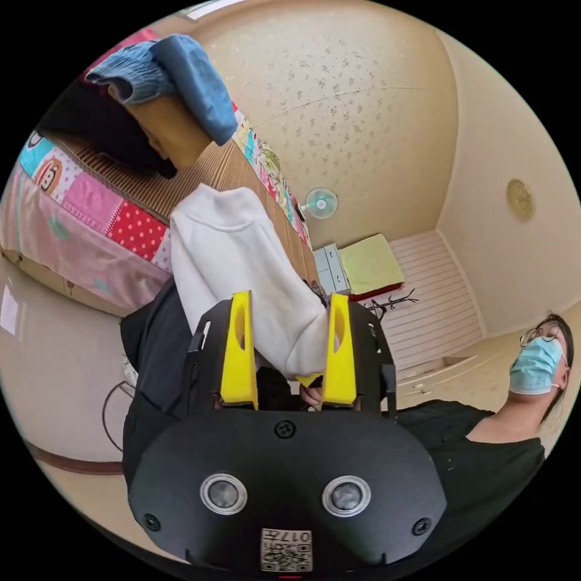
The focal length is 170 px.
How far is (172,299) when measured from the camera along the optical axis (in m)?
0.28

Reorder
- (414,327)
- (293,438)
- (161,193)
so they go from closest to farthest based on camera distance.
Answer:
(293,438), (161,193), (414,327)

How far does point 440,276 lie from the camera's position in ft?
7.97

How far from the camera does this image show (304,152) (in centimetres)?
149.0

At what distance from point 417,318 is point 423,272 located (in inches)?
34.43

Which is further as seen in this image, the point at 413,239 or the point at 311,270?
the point at 413,239

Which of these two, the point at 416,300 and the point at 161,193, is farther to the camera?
the point at 416,300

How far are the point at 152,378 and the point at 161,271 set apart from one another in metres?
0.25

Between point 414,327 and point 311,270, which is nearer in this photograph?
point 311,270

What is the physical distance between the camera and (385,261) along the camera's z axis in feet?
8.57

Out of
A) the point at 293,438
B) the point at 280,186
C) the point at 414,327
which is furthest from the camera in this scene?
the point at 414,327

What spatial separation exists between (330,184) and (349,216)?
0.67 m

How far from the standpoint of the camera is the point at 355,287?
2692 millimetres

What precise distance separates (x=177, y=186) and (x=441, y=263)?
3.81 m

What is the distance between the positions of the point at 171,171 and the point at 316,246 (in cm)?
286.0

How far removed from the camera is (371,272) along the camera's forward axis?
265.9 centimetres

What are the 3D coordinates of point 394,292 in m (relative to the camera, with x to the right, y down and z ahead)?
(1.756, -0.067, 2.671)

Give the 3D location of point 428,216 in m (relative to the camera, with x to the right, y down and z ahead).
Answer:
(2.531, -1.493, 2.376)

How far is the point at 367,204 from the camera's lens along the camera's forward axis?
220.3 cm

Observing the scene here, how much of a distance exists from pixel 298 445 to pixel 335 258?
2973 millimetres

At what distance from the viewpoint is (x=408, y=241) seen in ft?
9.31

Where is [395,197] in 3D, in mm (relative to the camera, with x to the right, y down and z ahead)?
(1560, -1507, 2074)

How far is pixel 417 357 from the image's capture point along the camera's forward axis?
2.26 metres
